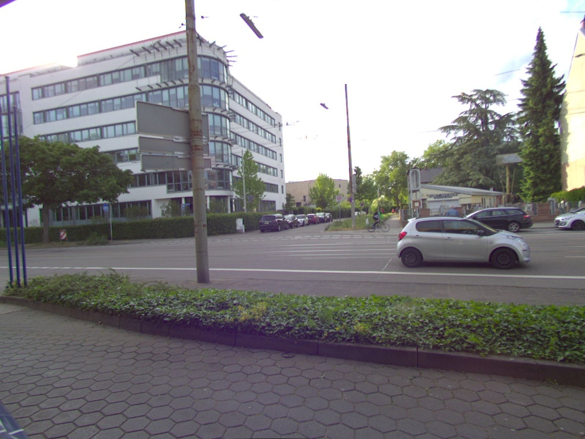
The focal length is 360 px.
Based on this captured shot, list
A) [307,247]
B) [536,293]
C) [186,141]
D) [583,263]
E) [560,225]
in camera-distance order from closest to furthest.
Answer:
[536,293], [186,141], [583,263], [307,247], [560,225]

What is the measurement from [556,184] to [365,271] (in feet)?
128

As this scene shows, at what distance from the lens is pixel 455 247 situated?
408 inches

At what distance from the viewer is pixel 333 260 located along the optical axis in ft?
42.4

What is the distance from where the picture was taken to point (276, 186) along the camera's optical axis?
69.9 m

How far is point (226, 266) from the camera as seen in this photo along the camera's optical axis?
12.8 m

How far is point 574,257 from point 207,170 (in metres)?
10.8

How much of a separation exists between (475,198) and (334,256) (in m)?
34.7

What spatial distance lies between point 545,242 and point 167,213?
32.4 m

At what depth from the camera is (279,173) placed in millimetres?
71789

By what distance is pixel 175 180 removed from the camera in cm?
4639

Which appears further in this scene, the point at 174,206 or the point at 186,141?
the point at 174,206

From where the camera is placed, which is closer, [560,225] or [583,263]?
[583,263]

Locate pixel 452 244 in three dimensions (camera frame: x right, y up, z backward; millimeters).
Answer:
(4440, -686, -10386)

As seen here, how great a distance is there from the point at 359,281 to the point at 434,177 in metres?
74.6

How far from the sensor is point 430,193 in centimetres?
4365

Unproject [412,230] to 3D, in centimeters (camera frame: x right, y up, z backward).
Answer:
(349, -31, -1080)

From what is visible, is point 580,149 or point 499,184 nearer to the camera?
point 580,149

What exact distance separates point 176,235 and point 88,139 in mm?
22273

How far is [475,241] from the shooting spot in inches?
402

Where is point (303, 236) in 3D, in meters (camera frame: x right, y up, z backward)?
(0.76, -1.25, -27.52)

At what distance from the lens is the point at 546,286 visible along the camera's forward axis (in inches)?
314

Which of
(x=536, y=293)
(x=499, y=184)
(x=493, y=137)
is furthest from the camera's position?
(x=493, y=137)
